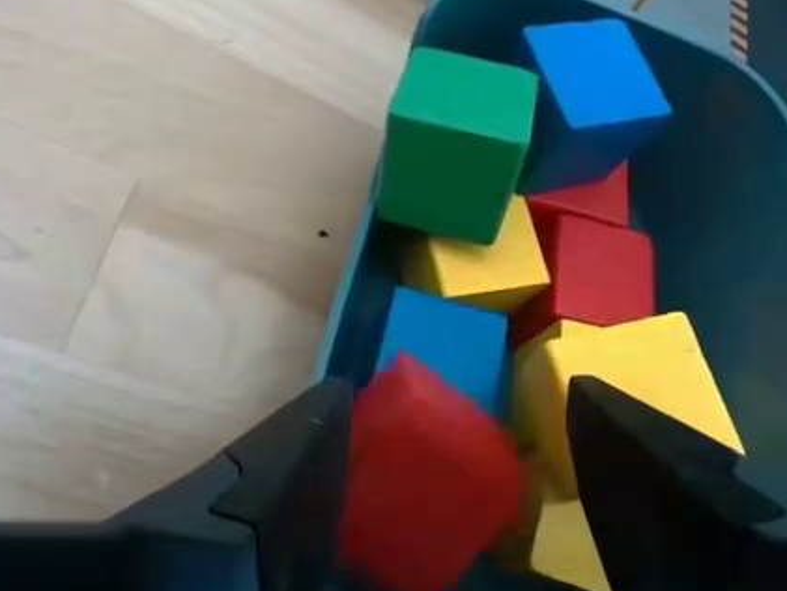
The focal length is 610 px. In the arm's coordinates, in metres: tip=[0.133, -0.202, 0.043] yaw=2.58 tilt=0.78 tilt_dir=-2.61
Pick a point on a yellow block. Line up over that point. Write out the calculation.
Yellow block: pixel (492, 277)
Spot straight below the gripper: (415, 406)
Offset right in the image ≈ 0.023 m
Offset up in the image ≈ 0.032 m
Image right, in the arm's axes = (cos(yaw), sin(yaw)) = (cos(2.58), sin(2.58)) = (-0.846, 0.533)
Image up, in the arm's axes = (-sin(yaw), cos(yaw)) = (-0.533, -0.846)
Move = offset right · image right + offset up · image up = 0.023 · (-0.846, 0.533) + 0.032 · (-0.533, -0.846) = (-0.037, -0.015) m
New position = tip + move = (0.133, -0.202) + (-0.037, -0.015) = (0.096, -0.217) m
Length of the move = √((-0.037)² + (-0.015)²) = 0.040 m
Lined up already (within 0.02 m)? 0.040 ≥ 0.02, so no
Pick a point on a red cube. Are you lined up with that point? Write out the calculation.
Red cube: pixel (432, 494)
Spot straight below the gripper: (415, 406)
Offset right in the image ≈ 0.006 m
Offset up in the image ≈ -0.017 m
Image right, in the arm's axes = (cos(yaw), sin(yaw)) = (cos(2.58), sin(2.58)) = (-0.846, 0.533)
Image up, in the arm's axes = (-sin(yaw), cos(yaw)) = (-0.533, -0.846)
Move = offset right · image right + offset up · image up = 0.006 · (-0.846, 0.533) + (-0.017) · (-0.533, -0.846) = (0.004, 0.018) m
New position = tip + move = (0.133, -0.202) + (0.004, 0.018) = (0.137, -0.184) m
Length of the move = √(0.004² + 0.018²) = 0.018 m
Lined up (within 0.02 m)? 0.018 < 0.02, so yes
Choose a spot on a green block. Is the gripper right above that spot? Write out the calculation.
Green block: pixel (462, 105)
Spot straight below the gripper: (415, 406)
Offset right in the image ≈ 0.001 m
Offset up in the image ≈ 0.060 m
Image right, in the arm's axes = (cos(yaw), sin(yaw)) = (cos(2.58), sin(2.58)) = (-0.846, 0.533)
Image up, in the arm's axes = (-sin(yaw), cos(yaw)) = (-0.533, -0.846)
Move = offset right · image right + offset up · image up = 0.001 · (-0.846, 0.533) + 0.060 · (-0.533, -0.846) = (-0.033, -0.050) m
New position = tip + move = (0.133, -0.202) + (-0.033, -0.050) = (0.100, -0.252) m
Length of the move = √((-0.033)² + (-0.050)²) = 0.060 m
Lined up (within 0.02 m)? 0.060 ≥ 0.02, so no
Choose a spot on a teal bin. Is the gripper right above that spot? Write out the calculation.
Teal bin: pixel (720, 171)
Spot straight below the gripper: (415, 406)
Offset right in the image ≈ 0.090 m
Offset up in the image ≈ 0.069 m
Image right, in the arm's axes = (cos(yaw), sin(yaw)) = (cos(2.58), sin(2.58)) = (-0.846, 0.533)
Image up, in the arm's axes = (-sin(yaw), cos(yaw)) = (-0.533, -0.846)
Move = offset right · image right + offset up · image up = 0.090 · (-0.846, 0.533) + 0.069 · (-0.533, -0.846) = (-0.113, -0.010) m
New position = tip + move = (0.133, -0.202) + (-0.113, -0.010) = (0.020, -0.212) m
Length of the move = √((-0.113)² + (-0.010)²) = 0.113 m
Lined up (within 0.02 m)? 0.113 ≥ 0.02, so no
